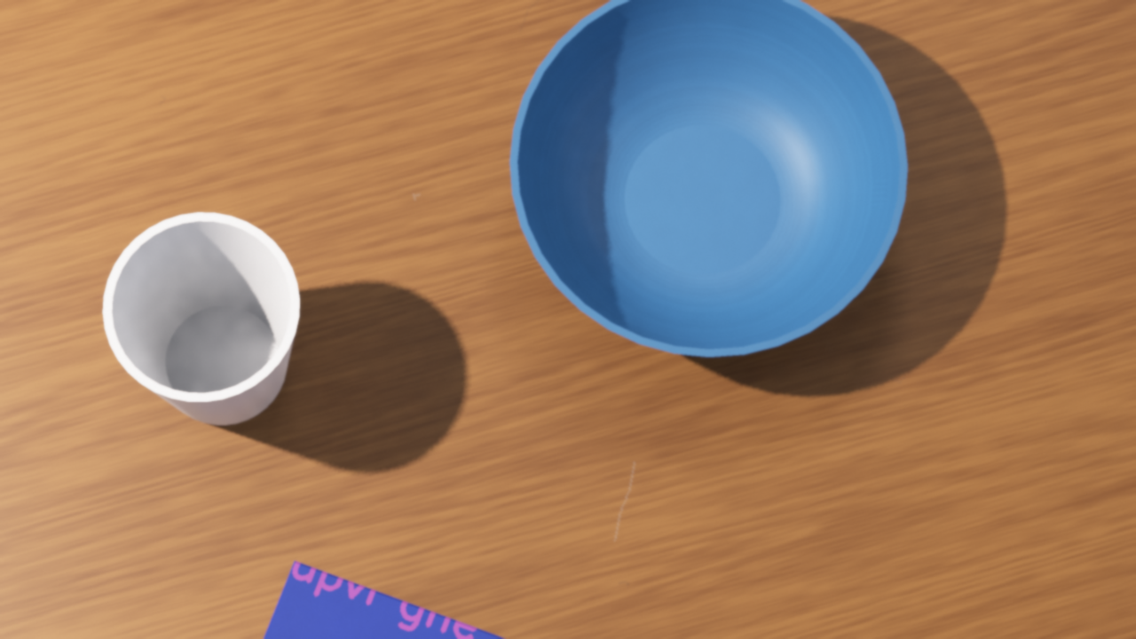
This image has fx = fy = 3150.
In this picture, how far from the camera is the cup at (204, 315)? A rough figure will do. 1.3 meters
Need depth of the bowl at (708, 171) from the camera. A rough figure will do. 1.3 meters
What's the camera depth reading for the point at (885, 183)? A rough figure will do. 1.2 meters
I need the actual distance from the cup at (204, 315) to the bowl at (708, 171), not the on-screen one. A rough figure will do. 0.2 meters
